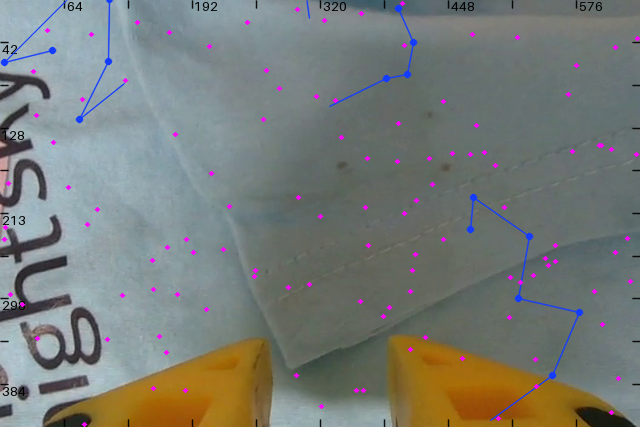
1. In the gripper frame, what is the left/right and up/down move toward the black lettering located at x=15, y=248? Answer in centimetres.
Left by 7.4 cm and up by 1.1 cm.
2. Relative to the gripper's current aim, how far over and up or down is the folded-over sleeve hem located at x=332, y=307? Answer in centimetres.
Right by 0.1 cm and up by 0.4 cm.
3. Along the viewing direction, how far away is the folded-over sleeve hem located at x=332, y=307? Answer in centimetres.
10.1 cm.
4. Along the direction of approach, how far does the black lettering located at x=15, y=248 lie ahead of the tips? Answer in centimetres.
2.4 cm.
